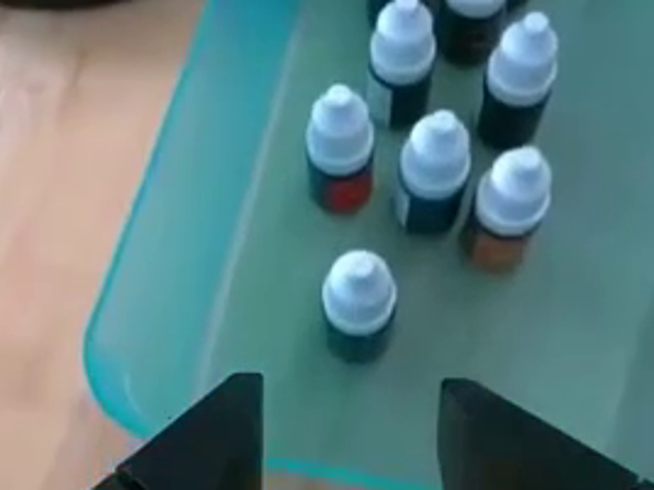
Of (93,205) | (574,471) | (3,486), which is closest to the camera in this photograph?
(574,471)

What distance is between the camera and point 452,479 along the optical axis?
98 millimetres

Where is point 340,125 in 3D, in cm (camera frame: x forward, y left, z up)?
(20.2, -0.3, 3.0)

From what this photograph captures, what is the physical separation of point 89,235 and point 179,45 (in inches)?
2.86

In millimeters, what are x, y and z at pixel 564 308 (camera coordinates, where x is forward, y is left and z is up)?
(223, -66, -18)

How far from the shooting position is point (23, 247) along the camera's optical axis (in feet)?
0.777

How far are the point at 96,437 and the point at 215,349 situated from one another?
4.1cm

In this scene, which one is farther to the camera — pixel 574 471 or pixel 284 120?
pixel 284 120

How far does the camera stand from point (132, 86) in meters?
0.259

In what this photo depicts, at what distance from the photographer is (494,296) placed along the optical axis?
22.5 cm

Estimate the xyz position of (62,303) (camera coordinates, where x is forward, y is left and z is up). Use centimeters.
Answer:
(22.9, 7.8, -1.7)

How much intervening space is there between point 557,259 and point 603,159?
36 mm

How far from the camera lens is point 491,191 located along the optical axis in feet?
0.661

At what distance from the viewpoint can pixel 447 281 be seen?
8.94 inches

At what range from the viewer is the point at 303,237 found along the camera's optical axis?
0.235 m

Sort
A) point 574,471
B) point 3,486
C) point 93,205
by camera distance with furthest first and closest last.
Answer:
1. point 93,205
2. point 3,486
3. point 574,471

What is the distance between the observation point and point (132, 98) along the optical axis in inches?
10.11

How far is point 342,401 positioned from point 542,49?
10.6 centimetres

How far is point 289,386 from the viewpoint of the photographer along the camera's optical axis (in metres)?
0.216

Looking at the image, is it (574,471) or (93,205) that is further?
(93,205)

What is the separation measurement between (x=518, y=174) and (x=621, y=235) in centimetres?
5.4
